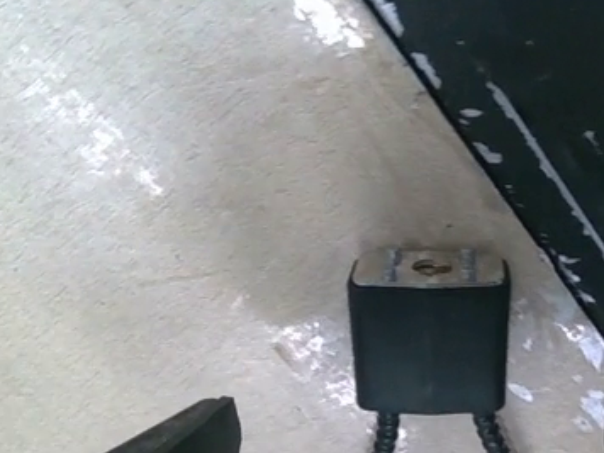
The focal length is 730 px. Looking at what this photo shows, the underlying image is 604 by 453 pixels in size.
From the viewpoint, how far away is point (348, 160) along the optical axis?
158mm

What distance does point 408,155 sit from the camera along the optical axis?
15.5 cm

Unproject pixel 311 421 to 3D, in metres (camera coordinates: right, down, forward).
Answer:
(0.002, 0.048, 0.181)

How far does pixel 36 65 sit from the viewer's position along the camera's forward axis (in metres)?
0.163

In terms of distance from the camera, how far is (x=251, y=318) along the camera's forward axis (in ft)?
0.571

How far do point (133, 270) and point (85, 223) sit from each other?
0.55 inches

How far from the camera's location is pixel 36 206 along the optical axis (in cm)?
17.4

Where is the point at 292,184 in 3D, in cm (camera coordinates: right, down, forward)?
(-0.1, -0.9, 16.2)

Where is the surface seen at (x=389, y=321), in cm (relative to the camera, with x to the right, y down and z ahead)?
(1.8, 1.9, 14.8)

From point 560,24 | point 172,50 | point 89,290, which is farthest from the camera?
point 89,290

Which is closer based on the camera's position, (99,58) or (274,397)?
(99,58)

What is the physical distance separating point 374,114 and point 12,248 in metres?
0.086

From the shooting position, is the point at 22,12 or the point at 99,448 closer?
the point at 22,12

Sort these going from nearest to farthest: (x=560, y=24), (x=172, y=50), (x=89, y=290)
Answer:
1. (x=560, y=24)
2. (x=172, y=50)
3. (x=89, y=290)

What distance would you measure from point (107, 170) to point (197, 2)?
41mm

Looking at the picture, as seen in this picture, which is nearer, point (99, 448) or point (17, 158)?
point (17, 158)

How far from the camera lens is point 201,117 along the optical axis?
160 mm

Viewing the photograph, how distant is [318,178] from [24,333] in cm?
8.0

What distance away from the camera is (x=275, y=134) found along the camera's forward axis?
159 millimetres

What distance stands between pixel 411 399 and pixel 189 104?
0.076 metres

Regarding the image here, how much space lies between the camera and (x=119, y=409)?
0.189 m

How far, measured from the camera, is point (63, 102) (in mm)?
165

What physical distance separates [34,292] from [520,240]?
111 mm
